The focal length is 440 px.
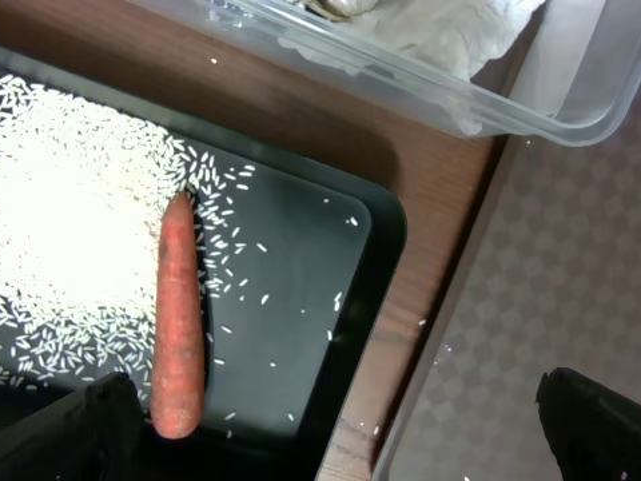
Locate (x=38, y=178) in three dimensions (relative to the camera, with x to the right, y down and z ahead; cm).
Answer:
(-15.2, -3.4, 23.8)

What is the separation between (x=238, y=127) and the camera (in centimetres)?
24.5

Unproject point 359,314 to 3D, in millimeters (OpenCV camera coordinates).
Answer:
(23, 42, 246)

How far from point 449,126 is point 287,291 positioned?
0.13 metres

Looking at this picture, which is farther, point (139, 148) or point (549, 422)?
point (139, 148)

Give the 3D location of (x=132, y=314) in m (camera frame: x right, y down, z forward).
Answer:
(-0.107, 0.042, 0.250)

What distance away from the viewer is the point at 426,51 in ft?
0.70

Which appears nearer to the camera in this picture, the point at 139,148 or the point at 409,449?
the point at 139,148

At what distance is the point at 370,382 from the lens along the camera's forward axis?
0.882 ft

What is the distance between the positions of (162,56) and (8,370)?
19.6cm

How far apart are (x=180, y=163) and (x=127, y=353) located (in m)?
0.11

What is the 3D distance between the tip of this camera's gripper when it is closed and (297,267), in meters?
0.16

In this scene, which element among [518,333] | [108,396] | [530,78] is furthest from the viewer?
[518,333]

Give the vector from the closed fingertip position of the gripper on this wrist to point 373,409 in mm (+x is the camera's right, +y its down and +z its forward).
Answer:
(31, 73, 177)

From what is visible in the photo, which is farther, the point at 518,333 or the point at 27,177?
the point at 518,333

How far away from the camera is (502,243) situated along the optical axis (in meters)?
0.26

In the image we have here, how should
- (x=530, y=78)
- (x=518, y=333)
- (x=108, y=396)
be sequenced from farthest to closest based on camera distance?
1. (x=518, y=333)
2. (x=530, y=78)
3. (x=108, y=396)

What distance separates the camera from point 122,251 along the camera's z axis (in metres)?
0.24

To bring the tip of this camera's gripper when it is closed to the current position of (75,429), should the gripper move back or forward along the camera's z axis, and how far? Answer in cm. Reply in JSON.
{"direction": "back", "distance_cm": 2.0}

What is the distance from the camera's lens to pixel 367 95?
23.8 cm

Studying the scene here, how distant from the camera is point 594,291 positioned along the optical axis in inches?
10.64

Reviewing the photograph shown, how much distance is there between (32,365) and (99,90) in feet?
0.52

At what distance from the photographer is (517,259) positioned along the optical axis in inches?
10.37

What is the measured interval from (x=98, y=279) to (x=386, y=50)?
0.645ft

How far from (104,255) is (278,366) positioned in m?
0.12

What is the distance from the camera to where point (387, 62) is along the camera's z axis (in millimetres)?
155

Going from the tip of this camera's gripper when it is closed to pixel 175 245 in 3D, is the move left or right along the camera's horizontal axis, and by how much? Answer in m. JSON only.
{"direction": "left", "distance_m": 0.079}
